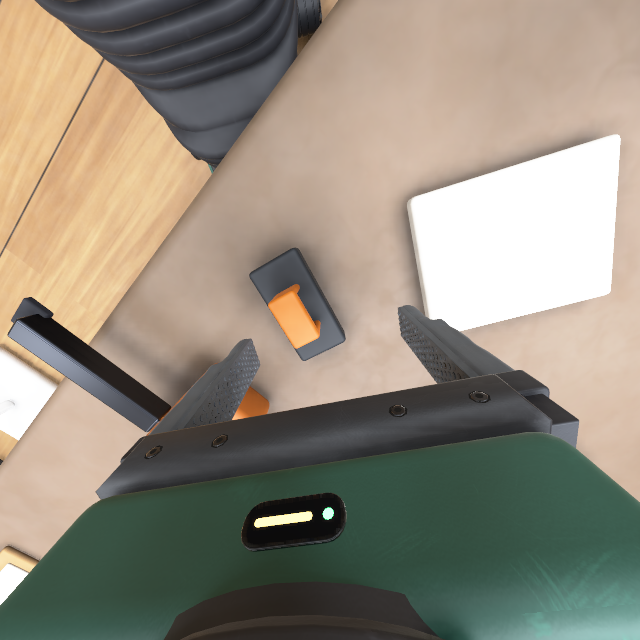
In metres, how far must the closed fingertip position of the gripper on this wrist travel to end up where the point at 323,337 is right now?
0.05

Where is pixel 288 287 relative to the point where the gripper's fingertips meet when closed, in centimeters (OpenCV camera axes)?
(-3.3, -4.2, 3.3)

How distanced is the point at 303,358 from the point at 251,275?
92mm

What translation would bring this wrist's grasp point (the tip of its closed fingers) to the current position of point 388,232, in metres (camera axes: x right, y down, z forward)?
(0.059, -0.094, 0.039)

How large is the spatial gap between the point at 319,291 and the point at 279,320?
0.05 m

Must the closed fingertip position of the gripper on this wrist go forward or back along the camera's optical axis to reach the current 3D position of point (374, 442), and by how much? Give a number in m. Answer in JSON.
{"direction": "back", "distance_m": 0.129}

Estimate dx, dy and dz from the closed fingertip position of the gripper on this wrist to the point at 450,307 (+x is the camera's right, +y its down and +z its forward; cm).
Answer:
(11.7, -2.5, 4.1)

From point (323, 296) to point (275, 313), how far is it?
57mm

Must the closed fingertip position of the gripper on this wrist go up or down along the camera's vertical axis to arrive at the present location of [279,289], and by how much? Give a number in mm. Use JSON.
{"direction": "up", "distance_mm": 41}

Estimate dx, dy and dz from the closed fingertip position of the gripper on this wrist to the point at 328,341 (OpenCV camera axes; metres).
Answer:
(0.004, 0.007, 0.048)

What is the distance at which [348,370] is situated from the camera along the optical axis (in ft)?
0.88

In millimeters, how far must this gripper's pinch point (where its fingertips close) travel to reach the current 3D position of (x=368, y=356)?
95

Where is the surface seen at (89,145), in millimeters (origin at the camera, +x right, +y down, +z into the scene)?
(-851, -644, 899)

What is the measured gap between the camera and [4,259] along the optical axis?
1.04 metres

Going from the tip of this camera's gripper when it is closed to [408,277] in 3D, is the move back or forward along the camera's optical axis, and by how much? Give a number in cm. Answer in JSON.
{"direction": "forward", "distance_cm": 5.1}

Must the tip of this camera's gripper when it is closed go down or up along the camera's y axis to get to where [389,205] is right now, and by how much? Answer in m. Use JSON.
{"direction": "up", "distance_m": 0.116}

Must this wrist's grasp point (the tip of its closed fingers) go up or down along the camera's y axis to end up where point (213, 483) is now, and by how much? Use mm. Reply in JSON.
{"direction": "down", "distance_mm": 24}

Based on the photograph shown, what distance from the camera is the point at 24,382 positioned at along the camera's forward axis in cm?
116.5

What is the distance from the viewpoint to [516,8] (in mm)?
176

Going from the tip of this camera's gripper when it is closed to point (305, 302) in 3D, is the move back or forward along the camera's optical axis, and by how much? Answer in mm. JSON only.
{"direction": "forward", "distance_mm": 37}
